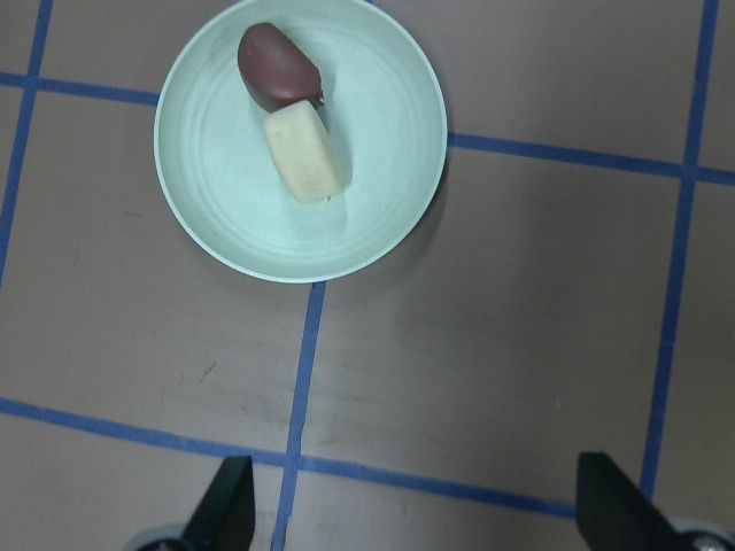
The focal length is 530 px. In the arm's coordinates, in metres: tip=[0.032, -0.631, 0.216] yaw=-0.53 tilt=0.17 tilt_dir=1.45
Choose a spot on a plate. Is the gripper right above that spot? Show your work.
Plate: pixel (384, 114)
Going straight down, the gripper lands at: (409, 373)
Offset right in the picture ≈ -0.015 m
Offset up in the picture ≈ 0.185 m
Picture right, in the arm's axes = (cos(yaw), sin(yaw)) = (cos(-0.53), sin(-0.53)) = (0.863, -0.506)
Picture up, in the arm's axes = (-sin(yaw), cos(yaw)) = (0.506, 0.863)
Move = offset right * picture right + offset up * picture up = -0.015 * (0.863, -0.506) + 0.185 * (0.506, 0.863) = (0.081, 0.167) m
Goal = tip + move = (0.032, -0.631) + (0.081, 0.167) = (0.113, -0.464) m
Distance to move = sqrt(0.081^2 + 0.167^2) = 0.186 m
Lined up (within 0.02 m)? 0.186 >= 0.02, so no
